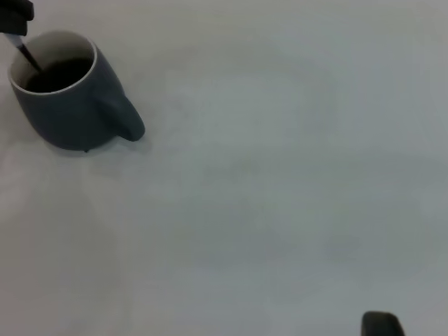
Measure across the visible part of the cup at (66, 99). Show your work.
True size ≈ 9.1 cm
Endpoints: (30, 121), (114, 72)
Size in pixels = √((114 - 30)² + (121 - 72)²) = 97 px
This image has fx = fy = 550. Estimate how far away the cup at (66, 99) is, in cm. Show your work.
Distance = focal length · true size / size in pixels = 550 · 9.1 / 97 = 51.6 cm
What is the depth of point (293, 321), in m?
0.482
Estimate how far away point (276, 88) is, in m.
0.609
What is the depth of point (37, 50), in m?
0.533
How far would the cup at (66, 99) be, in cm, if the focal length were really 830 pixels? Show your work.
Distance = focal length · true size / size in pixels = 830 · 9.1 / 97 = 77.9 cm
